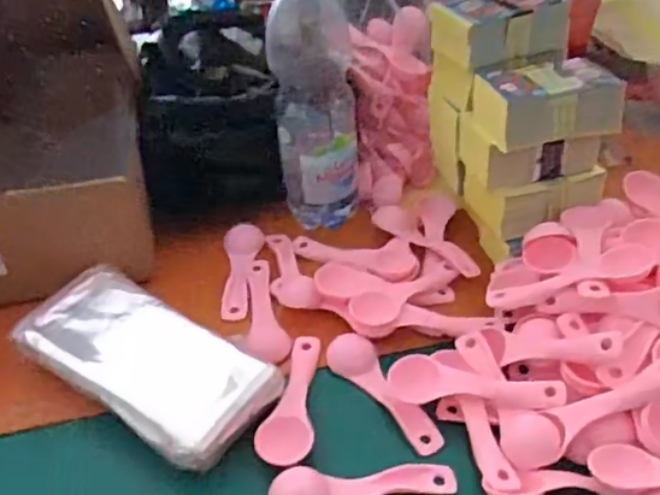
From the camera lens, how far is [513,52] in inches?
22.38

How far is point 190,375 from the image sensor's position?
1.504 ft

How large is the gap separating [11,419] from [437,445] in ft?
0.966

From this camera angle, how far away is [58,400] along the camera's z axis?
19.71 inches

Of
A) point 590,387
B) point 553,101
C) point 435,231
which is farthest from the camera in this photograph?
point 435,231

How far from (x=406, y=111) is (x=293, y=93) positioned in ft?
0.496

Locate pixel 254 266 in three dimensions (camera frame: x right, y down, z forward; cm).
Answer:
(-6.3, 1.6, 58.8)

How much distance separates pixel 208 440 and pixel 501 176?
0.287 meters

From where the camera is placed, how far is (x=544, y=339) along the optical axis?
1.552ft

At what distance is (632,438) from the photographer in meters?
0.418

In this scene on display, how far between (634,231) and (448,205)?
0.579ft

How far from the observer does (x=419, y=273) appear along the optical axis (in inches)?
22.29

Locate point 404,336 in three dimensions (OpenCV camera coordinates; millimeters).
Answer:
(59, 71, 553)

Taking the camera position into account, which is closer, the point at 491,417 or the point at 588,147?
the point at 491,417

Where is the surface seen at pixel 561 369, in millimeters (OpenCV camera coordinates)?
(154, 81, 462)

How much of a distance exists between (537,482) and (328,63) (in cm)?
33.4

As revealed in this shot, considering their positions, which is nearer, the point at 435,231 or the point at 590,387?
the point at 590,387

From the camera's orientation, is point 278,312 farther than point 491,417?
Yes

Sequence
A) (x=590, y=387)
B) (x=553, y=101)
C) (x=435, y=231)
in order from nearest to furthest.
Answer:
(x=590, y=387) → (x=553, y=101) → (x=435, y=231)

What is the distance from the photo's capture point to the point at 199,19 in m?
0.722

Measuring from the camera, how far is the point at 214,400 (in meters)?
0.441

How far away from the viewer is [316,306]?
545 mm

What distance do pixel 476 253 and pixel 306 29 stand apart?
0.770 feet
